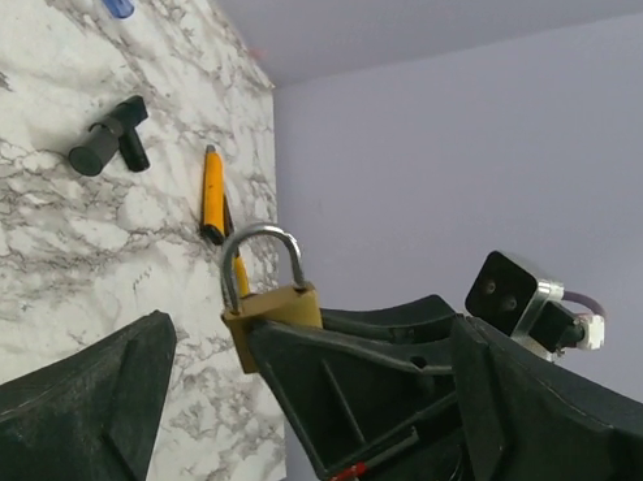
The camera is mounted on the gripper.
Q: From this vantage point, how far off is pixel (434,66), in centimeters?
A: Around 93.6 cm.
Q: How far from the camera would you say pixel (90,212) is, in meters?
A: Close to 0.459 m.
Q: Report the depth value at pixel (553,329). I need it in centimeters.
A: That's 25.8 cm.
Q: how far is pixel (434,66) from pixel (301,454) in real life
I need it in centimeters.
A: ~72.2 cm
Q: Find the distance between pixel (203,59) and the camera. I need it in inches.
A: Roughly 28.4 in.
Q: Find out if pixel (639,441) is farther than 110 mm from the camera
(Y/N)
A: N.
